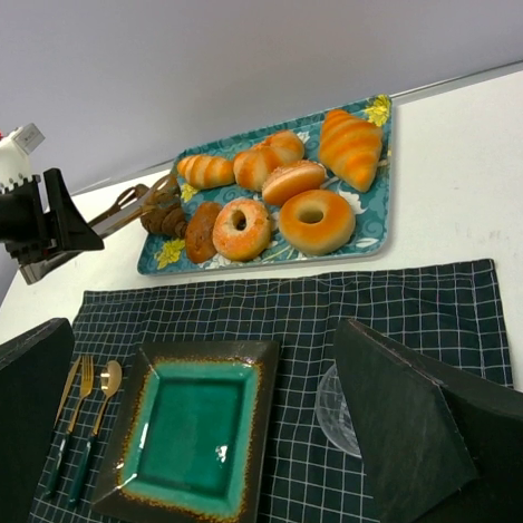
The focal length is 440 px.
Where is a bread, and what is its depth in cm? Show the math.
Pixel: (351, 142)
Endpoints: (337, 176), (362, 119)
Size in pixels = √((362 - 337)² + (176 - 119)²) = 62 px
True size ≈ 7.9 cm
Depth = focal length · true size / size in pixels = 440 · 7.9 / 62 = 56.1 cm
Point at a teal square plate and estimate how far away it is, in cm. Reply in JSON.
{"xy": [180, 471], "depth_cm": 47.7}
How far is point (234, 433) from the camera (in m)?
0.467
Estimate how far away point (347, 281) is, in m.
0.495
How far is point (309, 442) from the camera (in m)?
0.417
